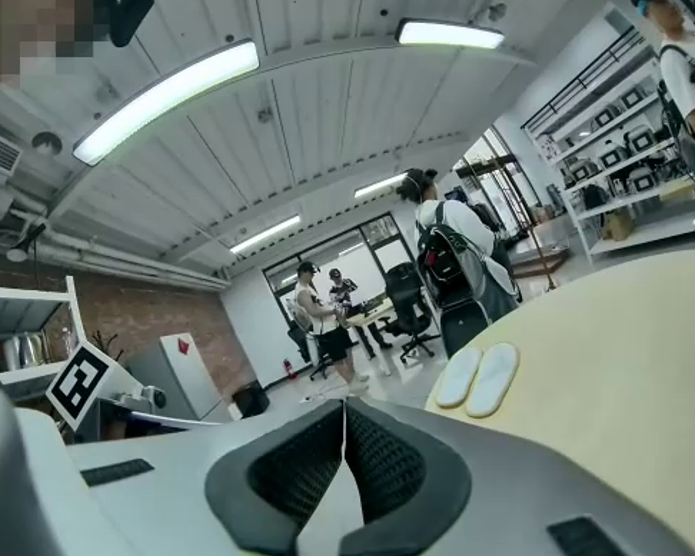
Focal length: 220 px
> So is point (240, 213) further from the camera than 1 metre, would you say?
yes
> Point (272, 163) — depth in meters?
2.38
> distance camera point (365, 250)
(Unit: meters)
4.90
